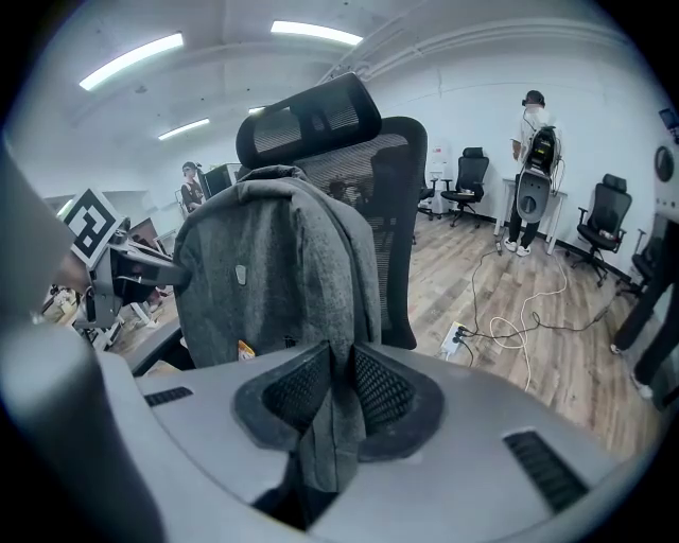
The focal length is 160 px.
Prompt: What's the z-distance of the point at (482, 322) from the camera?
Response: 777 millimeters

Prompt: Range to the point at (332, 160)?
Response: 327 millimeters

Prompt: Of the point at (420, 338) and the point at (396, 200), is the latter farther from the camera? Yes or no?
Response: No

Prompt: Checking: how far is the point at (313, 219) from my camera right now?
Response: 112 millimeters

